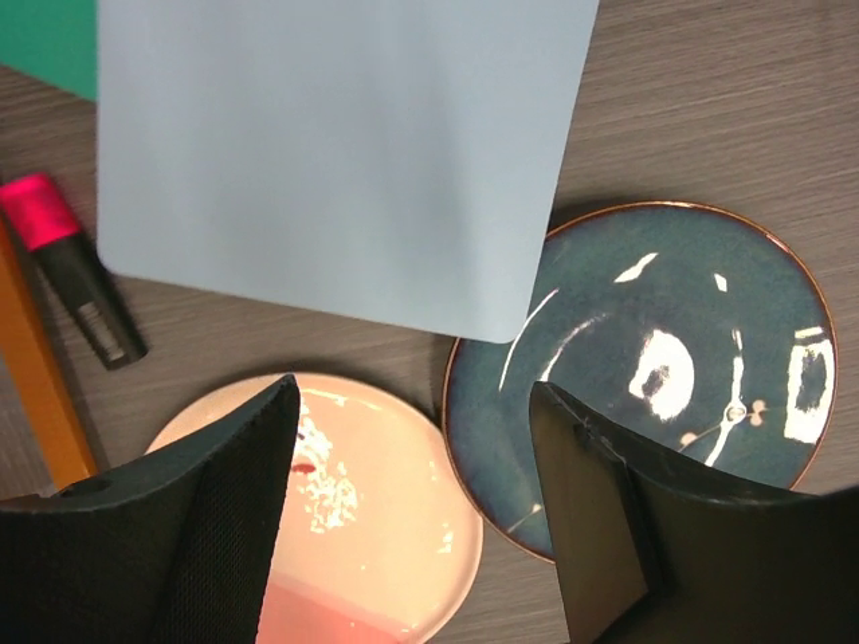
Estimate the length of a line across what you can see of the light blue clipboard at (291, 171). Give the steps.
True size ≈ 22.2 cm
Opposite edges: (98, 171), (559, 171)
Size in pixels = 559 − 98 = 461 px
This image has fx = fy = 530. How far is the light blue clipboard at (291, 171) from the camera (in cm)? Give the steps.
Depth = focal length × true size / size in pixels = 530 × 22.2 / 461 = 25.5 cm
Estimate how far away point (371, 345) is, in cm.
30.0
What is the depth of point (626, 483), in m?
0.082
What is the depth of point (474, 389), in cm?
28.4
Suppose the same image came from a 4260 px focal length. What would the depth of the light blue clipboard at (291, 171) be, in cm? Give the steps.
Depth = focal length × true size / size in pixels = 4260 × 22.2 / 461 = 205.1 cm
